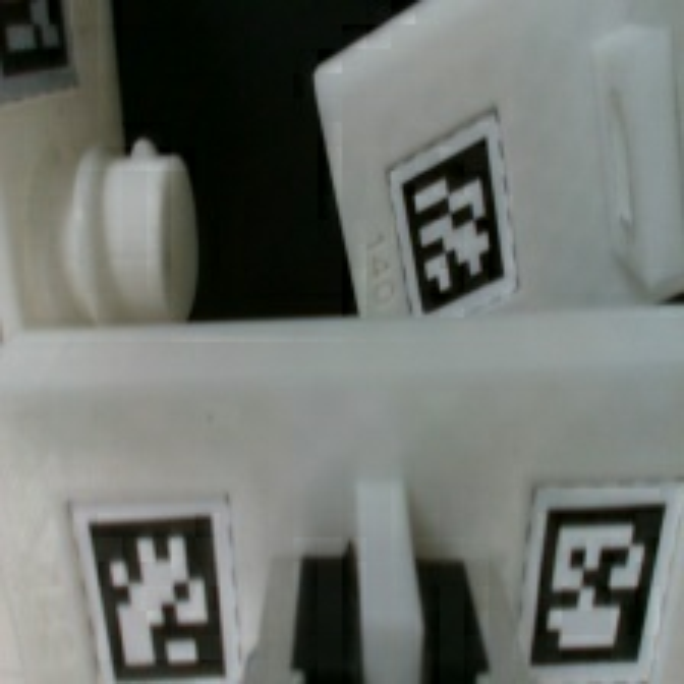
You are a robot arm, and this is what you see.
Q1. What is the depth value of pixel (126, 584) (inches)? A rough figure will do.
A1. 3 in.

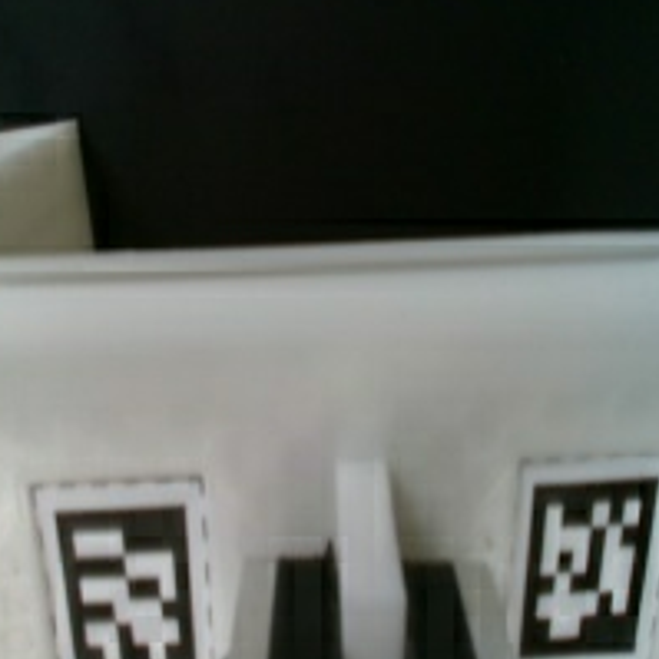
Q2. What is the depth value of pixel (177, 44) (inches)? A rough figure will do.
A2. 5 in.

